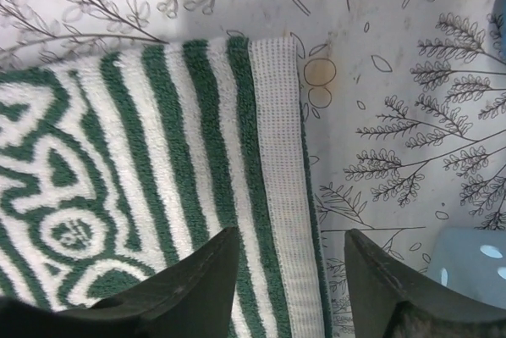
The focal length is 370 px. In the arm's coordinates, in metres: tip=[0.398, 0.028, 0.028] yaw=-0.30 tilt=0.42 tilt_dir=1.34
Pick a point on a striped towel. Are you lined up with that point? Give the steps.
Striped towel: pixel (108, 155)
Going straight down, the gripper lands at: (292, 211)
Gap right in the image ≈ -0.079 m
Gap up in the image ≈ 0.025 m
Image right, in the arm's axes = (cos(yaw), sin(yaw)) = (cos(-0.30), sin(-0.30)) = (0.955, -0.296)
Image up, in the arm's axes = (-sin(yaw), cos(yaw)) = (0.296, 0.955)
Move = gap right × image right + gap up × image up = -0.079 × (0.955, -0.296) + 0.025 × (0.296, 0.955) = (-0.068, 0.047) m
New position = tip + move = (0.398, 0.028) + (-0.068, 0.047) = (0.330, 0.075) m
Length of the move = √((-0.068)² + 0.047²) = 0.083 m
Lined up (within 0.02 m)? 0.083 ≥ 0.02, so no
